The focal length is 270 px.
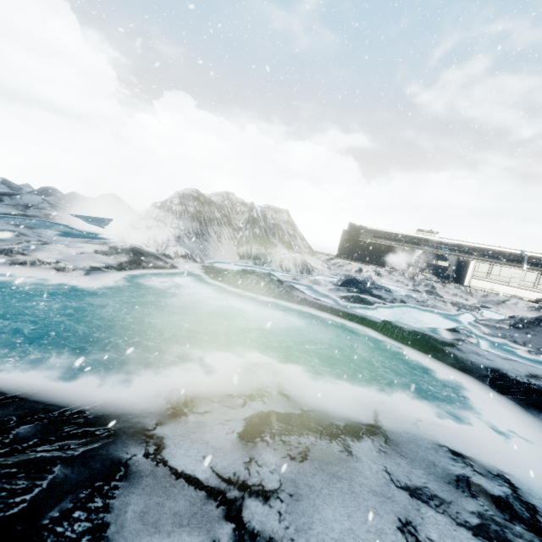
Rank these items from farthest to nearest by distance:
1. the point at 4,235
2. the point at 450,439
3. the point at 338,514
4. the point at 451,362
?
the point at 4,235
the point at 451,362
the point at 450,439
the point at 338,514

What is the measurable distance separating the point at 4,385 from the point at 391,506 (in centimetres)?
589

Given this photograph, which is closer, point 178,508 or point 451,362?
point 178,508

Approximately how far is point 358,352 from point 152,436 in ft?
23.0

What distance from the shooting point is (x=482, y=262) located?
27.2 meters

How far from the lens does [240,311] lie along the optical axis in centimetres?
1086

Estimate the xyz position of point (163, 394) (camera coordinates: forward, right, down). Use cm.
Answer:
(488, -194, 222)

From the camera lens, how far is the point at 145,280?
12258 mm

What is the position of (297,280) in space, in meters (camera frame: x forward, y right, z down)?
(18.22, 1.79, 0.65)

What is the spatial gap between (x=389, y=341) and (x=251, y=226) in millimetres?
17817

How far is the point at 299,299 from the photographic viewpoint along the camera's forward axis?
12797 millimetres

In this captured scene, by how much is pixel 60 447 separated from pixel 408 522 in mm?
3966

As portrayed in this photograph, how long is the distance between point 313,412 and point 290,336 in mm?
4317

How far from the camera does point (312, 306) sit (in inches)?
486

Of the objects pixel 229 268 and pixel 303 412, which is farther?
pixel 229 268

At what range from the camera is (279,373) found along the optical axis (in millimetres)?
6336

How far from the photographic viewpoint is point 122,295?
9.80 metres

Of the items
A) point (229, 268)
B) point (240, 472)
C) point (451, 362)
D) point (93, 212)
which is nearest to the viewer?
point (240, 472)

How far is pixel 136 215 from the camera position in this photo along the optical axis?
2039 cm

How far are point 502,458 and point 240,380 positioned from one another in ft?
16.6

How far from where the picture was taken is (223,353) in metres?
6.96

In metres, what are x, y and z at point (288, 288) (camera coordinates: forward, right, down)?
(13.74, 0.88, 0.88)
